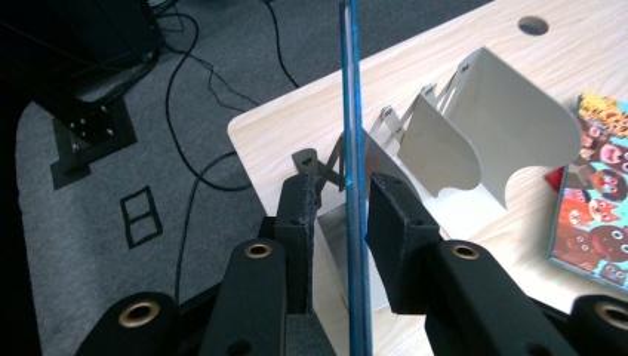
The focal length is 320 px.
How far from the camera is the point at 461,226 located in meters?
0.413

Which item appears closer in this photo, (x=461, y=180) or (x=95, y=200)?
(x=461, y=180)

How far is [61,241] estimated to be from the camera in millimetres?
1119

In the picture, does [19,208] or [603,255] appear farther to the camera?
[19,208]

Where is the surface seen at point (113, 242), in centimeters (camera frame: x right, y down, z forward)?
(-69.4, 22.2, 110.3)

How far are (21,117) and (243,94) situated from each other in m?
0.971

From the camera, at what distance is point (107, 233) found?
44.05 inches

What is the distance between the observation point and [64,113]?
1127mm

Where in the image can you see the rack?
[476,141]

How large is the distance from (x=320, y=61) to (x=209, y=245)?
88.1 cm

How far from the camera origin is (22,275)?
3.419 feet

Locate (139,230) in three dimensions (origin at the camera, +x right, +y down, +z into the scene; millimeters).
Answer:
(-607, 182, 1116)

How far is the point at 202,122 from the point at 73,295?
73.7 centimetres

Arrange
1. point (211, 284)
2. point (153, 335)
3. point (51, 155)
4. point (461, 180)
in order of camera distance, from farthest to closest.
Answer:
1. point (51, 155)
2. point (211, 284)
3. point (461, 180)
4. point (153, 335)

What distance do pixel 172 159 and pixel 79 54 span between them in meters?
0.579

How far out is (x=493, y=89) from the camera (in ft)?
1.095

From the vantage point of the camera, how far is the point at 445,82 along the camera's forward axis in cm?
51.5

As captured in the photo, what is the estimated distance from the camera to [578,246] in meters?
0.358
